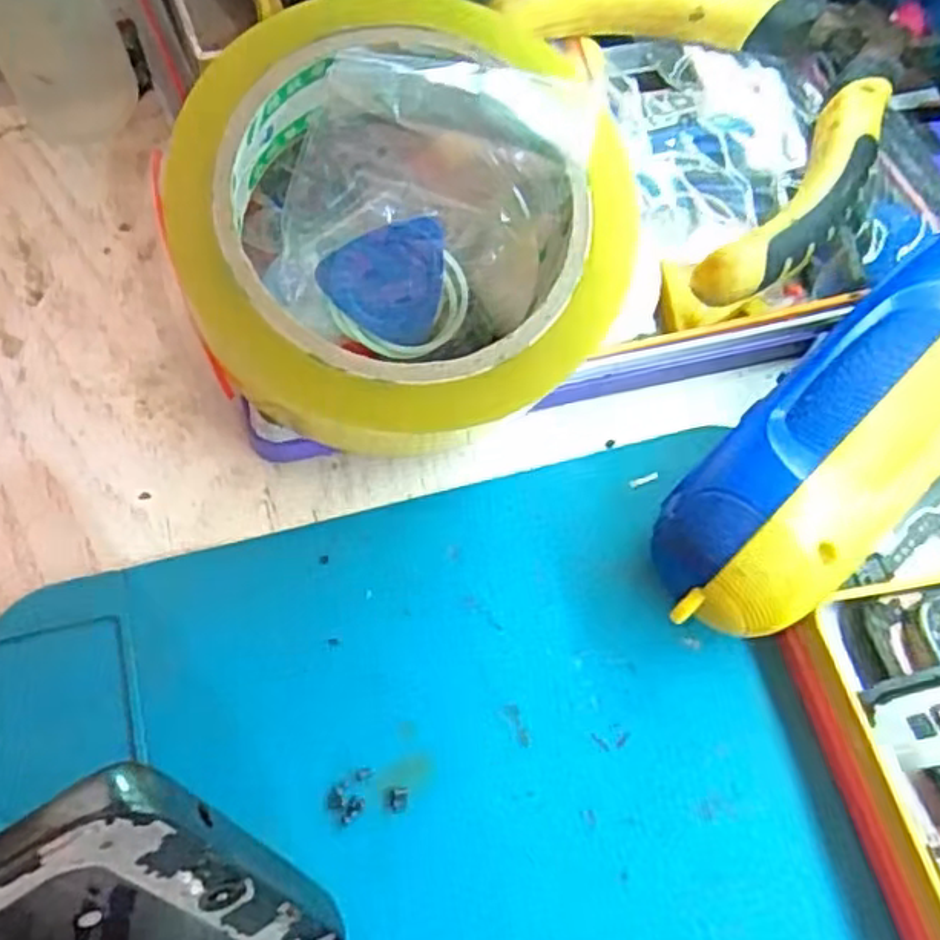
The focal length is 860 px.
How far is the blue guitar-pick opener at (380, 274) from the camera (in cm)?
19.6
